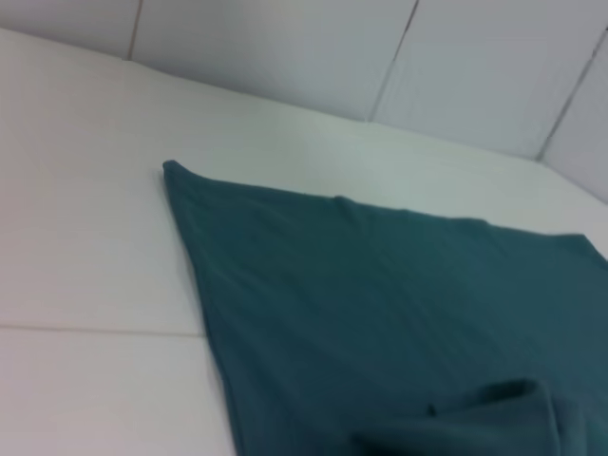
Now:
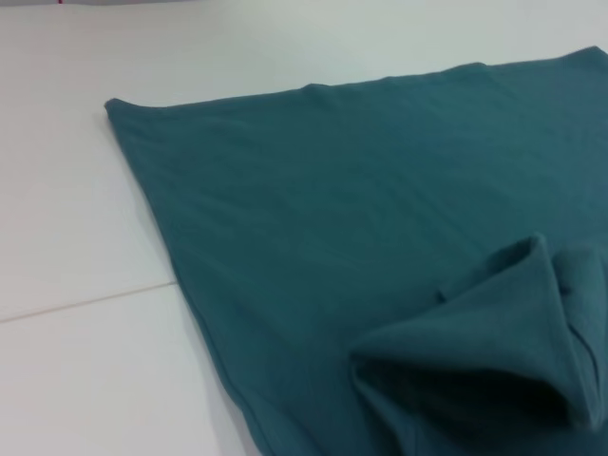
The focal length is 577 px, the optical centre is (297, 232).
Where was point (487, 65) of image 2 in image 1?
[489, 223]
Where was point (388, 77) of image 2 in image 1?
[405, 209]
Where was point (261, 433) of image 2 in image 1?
out of view
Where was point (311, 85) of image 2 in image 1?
[340, 196]
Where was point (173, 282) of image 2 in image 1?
[202, 335]
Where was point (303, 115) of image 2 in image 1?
[330, 221]
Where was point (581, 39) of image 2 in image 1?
[571, 224]
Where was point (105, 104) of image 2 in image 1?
[163, 164]
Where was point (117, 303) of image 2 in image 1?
[154, 341]
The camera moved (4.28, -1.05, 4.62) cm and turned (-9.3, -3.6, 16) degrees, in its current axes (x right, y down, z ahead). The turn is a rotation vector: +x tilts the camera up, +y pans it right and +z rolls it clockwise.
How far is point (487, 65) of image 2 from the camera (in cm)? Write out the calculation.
Same point in image 1: (489, 223)
Lens distortion: small
Corrected for the turn = (489, 223) rotated by (9.3, 3.6, -16) degrees = (511, 67)
Disparity in x = 511 - 487 = 24 px
Pixels from centre = 511 - 297 = 214 px
Depth = (focal length · move right - pixels from centre · move ahead) / disparity = (577 · 4.28 - 214 · 4.62) / 24 = (2469.56 - 988.68) / 24 = 1480.88 / 24 = 61.7 cm
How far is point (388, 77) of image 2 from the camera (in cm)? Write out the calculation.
Same point in image 1: (405, 209)
Lens distortion: small
Corrected for the turn = (405, 209) rotated by (9.3, 3.6, -16) degrees = (421, 78)
Disparity in x = 421 - 388 = 33 px
Pixels from centre = 421 - 297 = 124 px
Depth = (focal length · move right - pixels from centre · move ahead) / disparity = (577 · 4.28 - 124 · 4.62) / 33 = (2469.56 - 572.88) / 33 = 1896.68 / 33 = 57.5 cm
